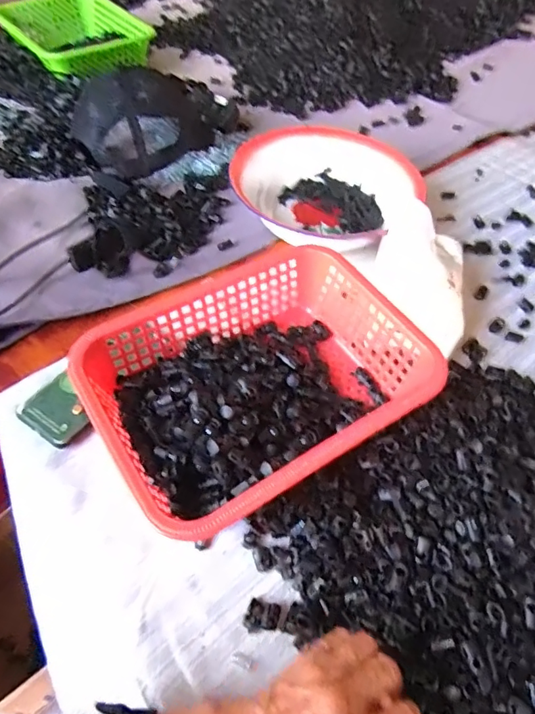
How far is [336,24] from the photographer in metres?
0.945

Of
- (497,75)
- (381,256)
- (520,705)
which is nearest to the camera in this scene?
(520,705)

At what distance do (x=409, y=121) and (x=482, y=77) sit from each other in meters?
0.284

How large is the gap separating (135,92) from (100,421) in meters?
0.516

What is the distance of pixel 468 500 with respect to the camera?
1.377ft

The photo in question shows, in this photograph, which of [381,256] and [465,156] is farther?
[465,156]

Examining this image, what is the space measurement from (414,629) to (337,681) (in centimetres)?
10.4

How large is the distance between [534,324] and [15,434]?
0.580 meters

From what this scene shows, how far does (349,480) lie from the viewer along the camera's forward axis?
17.67 inches

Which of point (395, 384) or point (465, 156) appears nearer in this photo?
point (395, 384)

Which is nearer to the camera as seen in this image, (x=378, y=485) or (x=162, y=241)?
(x=378, y=485)

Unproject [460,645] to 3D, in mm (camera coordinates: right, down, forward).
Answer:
(139, 208, 361)

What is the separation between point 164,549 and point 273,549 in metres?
0.093

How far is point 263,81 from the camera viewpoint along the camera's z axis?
932 mm

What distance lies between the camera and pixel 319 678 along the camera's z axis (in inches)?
11.81

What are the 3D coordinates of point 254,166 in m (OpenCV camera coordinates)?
(-0.018, -0.262, 0.688)

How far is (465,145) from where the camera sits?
2.770 feet

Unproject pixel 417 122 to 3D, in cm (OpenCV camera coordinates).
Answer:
(26.2, -40.9, 87.6)

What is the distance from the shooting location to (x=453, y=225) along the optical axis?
717 millimetres

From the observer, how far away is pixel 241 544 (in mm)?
431

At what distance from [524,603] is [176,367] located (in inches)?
13.86

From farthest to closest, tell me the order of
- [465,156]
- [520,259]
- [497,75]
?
[497,75] → [465,156] → [520,259]

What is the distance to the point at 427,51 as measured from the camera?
40.55 inches
